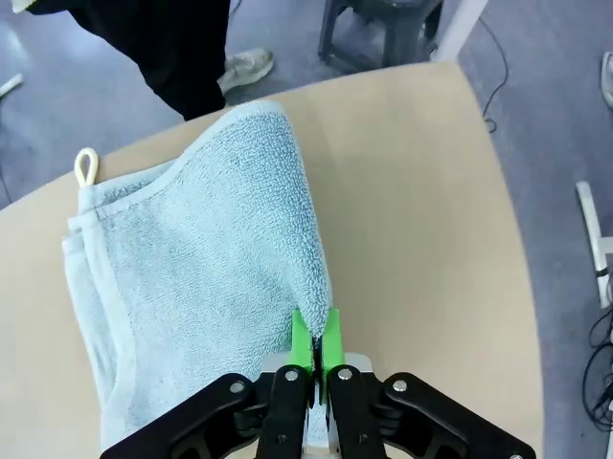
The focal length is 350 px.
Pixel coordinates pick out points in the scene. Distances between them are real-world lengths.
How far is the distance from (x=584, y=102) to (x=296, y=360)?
1.625m

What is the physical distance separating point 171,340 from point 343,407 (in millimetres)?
128

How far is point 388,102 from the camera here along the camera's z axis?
8.20 inches

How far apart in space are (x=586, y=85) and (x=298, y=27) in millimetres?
1269

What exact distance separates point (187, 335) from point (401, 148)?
0.168m

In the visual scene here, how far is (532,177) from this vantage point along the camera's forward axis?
1055 mm

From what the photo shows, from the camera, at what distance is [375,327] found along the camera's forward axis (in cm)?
19.8

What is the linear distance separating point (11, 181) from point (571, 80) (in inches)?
102.24

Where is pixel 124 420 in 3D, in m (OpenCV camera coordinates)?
(-0.115, 0.115, 0.174)

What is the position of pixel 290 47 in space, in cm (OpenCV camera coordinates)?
(-6.4, -70.0, 115.1)

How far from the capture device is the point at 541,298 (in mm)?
1027

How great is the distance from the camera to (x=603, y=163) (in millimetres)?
1031

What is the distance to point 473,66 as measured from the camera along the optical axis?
3.594ft

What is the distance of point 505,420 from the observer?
18.6cm

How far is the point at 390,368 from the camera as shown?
0.195 m

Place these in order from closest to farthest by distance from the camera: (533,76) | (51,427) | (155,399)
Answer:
(155,399), (51,427), (533,76)

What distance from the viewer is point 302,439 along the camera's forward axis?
77 millimetres

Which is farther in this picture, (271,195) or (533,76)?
(533,76)

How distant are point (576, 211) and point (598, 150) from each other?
0.318 meters

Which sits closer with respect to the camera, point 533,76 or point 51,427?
point 51,427

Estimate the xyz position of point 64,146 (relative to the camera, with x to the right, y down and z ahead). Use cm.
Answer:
(-104.6, -38.7, 119.9)

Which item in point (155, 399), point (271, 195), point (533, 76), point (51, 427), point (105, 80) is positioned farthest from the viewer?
point (105, 80)

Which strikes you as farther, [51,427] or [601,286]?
[601,286]
